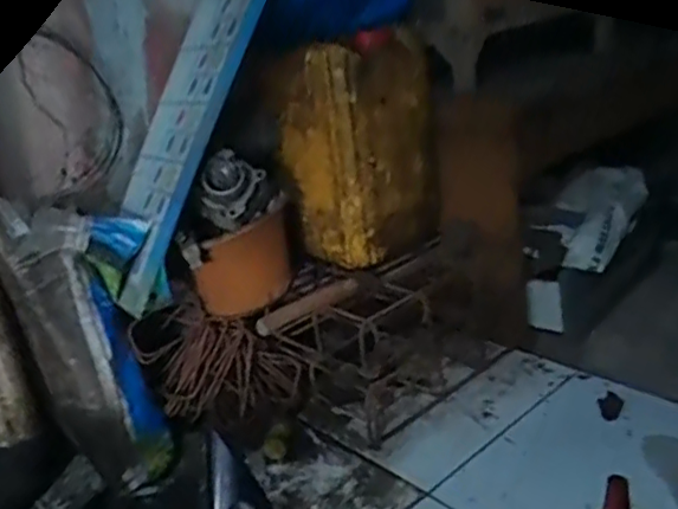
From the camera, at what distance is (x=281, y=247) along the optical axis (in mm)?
1127

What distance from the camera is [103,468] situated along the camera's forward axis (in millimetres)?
1029

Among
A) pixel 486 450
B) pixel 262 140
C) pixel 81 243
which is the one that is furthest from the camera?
pixel 262 140

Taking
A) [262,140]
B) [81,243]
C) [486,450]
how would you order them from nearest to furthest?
[81,243]
[486,450]
[262,140]

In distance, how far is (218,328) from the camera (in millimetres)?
1114

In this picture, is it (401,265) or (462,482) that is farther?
(401,265)

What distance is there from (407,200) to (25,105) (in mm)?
601

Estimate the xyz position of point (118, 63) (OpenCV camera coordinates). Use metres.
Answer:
(-0.338, -0.294, 1.085)

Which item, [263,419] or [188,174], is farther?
[263,419]

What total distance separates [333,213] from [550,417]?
0.47m

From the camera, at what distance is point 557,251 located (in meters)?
1.35

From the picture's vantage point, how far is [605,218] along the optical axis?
4.269 ft

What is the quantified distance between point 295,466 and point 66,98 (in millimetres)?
650

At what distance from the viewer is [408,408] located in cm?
117.2

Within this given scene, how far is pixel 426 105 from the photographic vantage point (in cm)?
116.3

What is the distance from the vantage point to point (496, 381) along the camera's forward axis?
1220 millimetres

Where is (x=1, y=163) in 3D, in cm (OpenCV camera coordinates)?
(-47.9, -12.9, 100.3)

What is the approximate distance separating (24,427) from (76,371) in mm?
145

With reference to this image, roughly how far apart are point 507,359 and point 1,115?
3.019 ft

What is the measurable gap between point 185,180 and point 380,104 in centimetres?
32.7

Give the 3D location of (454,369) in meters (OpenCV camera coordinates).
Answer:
(0.201, 0.200, 1.224)

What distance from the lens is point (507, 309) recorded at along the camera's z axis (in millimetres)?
1326

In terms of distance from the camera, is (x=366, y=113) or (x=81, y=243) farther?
(x=366, y=113)
